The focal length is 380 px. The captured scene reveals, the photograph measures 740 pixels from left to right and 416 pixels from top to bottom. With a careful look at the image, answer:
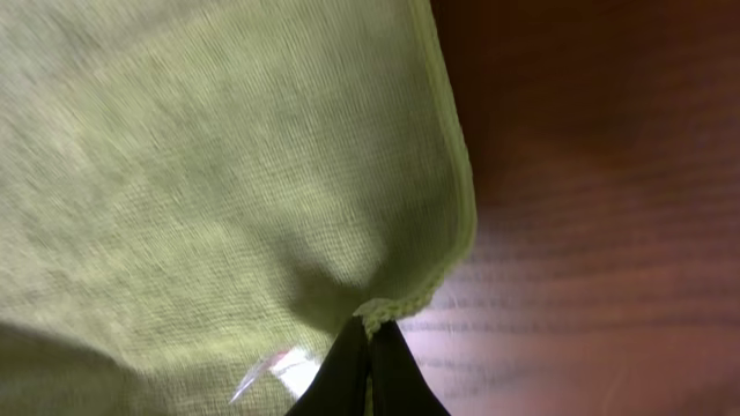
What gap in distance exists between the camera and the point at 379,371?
6.6cm

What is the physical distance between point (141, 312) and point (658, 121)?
0.570ft

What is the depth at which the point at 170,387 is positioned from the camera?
0.479ft

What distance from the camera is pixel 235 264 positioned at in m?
0.124

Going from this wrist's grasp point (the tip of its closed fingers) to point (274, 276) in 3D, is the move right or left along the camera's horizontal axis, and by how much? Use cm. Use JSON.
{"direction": "left", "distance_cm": 3.0}

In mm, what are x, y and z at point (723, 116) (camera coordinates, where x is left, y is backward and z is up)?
(-89, -93, 23)

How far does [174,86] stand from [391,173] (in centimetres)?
6.9

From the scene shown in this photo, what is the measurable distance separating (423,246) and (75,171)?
11.7cm

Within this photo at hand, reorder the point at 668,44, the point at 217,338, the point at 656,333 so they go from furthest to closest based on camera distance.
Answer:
the point at 217,338 → the point at 656,333 → the point at 668,44

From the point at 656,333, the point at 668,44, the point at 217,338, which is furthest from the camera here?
the point at 217,338

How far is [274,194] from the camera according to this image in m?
0.115

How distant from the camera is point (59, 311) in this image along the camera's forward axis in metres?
0.145

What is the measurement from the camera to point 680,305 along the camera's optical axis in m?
0.110

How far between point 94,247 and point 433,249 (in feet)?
0.385

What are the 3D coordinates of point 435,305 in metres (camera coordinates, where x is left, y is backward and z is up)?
(-0.022, -0.122, -0.032)

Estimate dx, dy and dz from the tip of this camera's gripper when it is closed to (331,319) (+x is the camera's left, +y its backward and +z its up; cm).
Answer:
(1.2, -3.0, -0.3)

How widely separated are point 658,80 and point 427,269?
77mm

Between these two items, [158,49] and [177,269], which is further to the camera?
[177,269]

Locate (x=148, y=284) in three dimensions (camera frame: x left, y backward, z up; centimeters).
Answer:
(7.7, -13.1, -2.8)

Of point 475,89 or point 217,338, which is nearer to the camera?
point 475,89

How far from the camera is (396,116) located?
0.339ft

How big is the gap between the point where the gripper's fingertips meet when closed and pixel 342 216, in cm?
3.8

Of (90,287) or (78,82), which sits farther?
(90,287)

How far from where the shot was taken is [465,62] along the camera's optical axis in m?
0.098

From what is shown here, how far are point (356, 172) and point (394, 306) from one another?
4.0 centimetres

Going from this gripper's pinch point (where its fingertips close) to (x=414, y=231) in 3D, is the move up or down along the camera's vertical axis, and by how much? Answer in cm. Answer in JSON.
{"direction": "up", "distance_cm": 2.7}

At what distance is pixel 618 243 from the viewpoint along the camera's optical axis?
107 millimetres
